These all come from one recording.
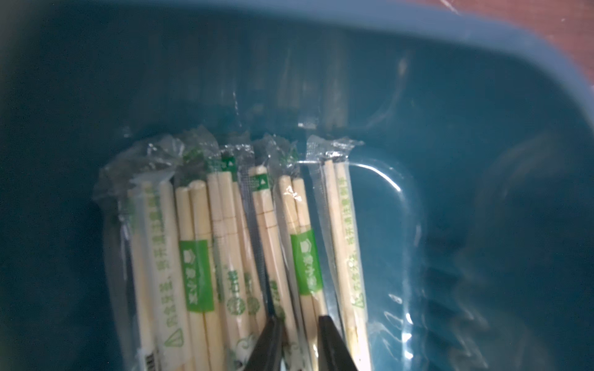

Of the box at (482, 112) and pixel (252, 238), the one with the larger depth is pixel (252, 238).
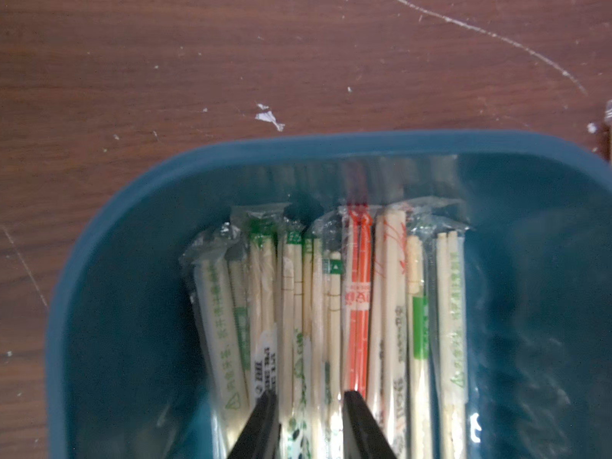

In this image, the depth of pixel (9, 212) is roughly 12 cm.
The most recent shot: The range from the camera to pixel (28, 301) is 12 cm.
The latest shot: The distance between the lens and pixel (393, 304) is 10 cm.
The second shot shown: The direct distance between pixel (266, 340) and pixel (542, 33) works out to 20 cm.
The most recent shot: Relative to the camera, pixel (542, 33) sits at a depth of 14 cm.
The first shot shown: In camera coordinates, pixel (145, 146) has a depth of 8 cm.
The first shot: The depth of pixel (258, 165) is 9 cm.
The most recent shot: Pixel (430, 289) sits 11 cm from the camera.
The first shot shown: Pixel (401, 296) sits 11 cm from the camera.
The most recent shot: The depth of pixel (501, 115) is 14 cm.
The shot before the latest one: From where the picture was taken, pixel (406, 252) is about 11 cm away.
